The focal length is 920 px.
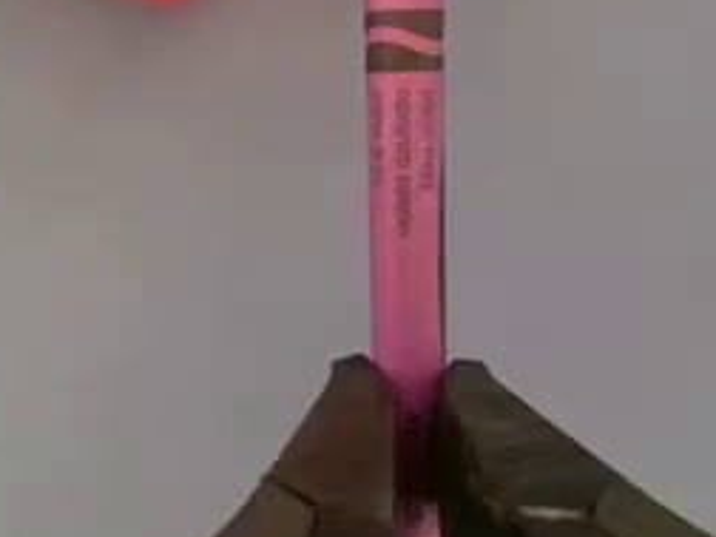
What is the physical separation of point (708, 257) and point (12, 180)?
151mm

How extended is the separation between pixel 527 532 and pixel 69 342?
0.15m

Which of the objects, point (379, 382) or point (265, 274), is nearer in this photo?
point (379, 382)

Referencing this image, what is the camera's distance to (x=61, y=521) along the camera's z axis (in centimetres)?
18.8

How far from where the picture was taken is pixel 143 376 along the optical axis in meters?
0.19

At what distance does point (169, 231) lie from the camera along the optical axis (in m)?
0.20

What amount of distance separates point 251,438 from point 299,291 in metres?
0.03

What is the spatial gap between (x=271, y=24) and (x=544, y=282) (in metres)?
0.08

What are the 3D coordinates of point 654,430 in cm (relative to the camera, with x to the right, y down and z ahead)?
(6.0, 3.3, 19.0)

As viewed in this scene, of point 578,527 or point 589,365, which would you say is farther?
point 589,365

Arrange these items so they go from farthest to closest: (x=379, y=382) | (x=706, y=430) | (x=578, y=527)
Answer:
(x=706, y=430) > (x=379, y=382) > (x=578, y=527)

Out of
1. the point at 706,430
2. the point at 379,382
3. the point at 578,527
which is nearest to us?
the point at 578,527

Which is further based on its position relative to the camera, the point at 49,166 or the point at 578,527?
the point at 49,166

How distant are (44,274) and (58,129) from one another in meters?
0.03

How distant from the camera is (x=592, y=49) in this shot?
205mm

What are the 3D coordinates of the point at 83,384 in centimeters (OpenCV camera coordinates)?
(-5.8, 2.5, 19.3)

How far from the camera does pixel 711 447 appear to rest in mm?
190

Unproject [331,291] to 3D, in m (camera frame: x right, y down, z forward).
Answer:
(-0.006, 0.005, 0.196)

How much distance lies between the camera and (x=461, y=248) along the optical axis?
0.20 metres

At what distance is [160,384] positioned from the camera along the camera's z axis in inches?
7.61

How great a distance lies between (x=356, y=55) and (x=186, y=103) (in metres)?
0.04

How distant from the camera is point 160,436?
19.1 cm

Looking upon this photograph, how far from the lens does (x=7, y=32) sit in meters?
0.21
